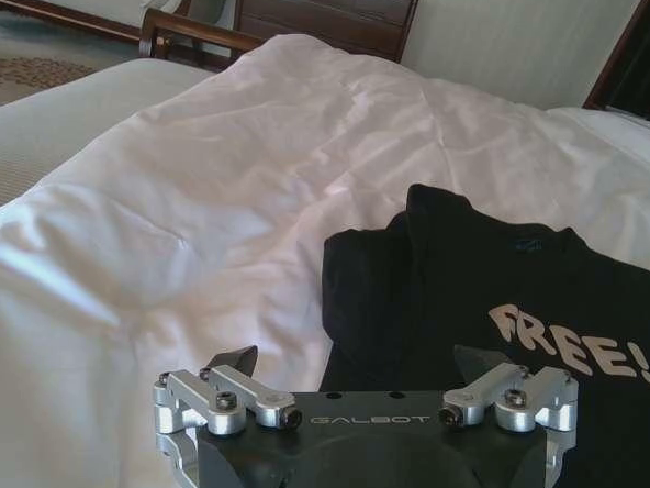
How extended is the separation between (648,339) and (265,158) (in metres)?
0.498

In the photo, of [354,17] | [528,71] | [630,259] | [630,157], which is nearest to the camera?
[630,259]

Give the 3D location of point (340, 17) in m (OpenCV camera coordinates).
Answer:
(0.103, -1.456, 2.805)

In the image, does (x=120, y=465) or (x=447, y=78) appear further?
(x=447, y=78)

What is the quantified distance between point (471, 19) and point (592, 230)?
303.2cm

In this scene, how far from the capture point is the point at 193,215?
414 mm

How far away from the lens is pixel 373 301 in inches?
13.76

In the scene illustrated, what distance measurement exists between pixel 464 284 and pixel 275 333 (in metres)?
0.205

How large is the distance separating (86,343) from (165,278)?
10.1 centimetres

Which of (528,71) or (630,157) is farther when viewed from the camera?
(528,71)

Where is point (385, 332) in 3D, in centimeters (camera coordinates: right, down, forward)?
(4.9, 7.1, 34.5)

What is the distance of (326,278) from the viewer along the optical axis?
14.03 inches

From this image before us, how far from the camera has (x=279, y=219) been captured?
19.13 inches

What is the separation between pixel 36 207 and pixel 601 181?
95.9cm

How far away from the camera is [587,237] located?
2.095 ft

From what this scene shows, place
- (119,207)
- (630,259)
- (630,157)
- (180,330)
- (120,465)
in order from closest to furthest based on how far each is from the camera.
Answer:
(120,465) < (180,330) < (119,207) < (630,259) < (630,157)

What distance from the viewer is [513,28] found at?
315.6 cm

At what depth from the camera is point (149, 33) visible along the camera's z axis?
62.00 inches

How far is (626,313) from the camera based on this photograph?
0.476 m

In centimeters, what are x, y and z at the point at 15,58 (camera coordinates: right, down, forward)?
(-173.4, -103.8, 247.5)

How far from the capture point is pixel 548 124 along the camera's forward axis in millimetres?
1272

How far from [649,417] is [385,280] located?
0.248 m

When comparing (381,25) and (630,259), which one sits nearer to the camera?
(630,259)
